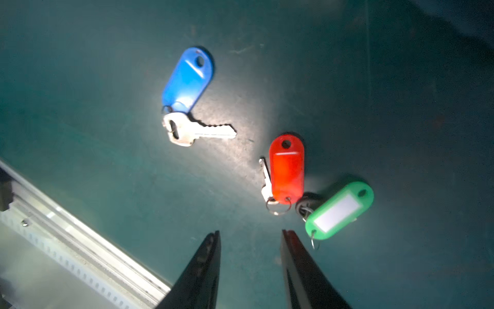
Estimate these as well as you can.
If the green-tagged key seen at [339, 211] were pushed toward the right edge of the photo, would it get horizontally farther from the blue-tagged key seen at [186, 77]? yes
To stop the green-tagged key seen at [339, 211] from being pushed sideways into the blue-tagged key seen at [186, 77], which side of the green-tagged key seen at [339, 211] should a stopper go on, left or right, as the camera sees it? left
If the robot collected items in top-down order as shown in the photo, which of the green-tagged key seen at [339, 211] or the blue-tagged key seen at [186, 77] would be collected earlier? the blue-tagged key
